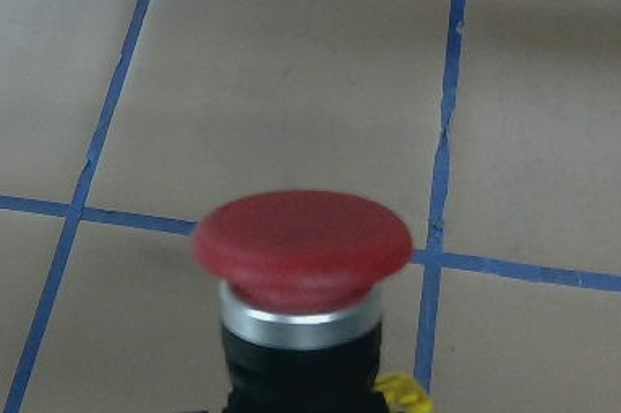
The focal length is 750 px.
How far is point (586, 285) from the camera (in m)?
0.441
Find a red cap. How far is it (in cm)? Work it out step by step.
Pixel: (295, 251)
Endpoints: (193, 252), (411, 252)
Span in the image = 411 - 193 = 218 px
True span: about 3.7 cm
Depth = focal length * true span / span in the image = 750 * 3.7 / 218 = 12.7 cm
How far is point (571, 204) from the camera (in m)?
0.465
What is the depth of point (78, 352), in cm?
46.6
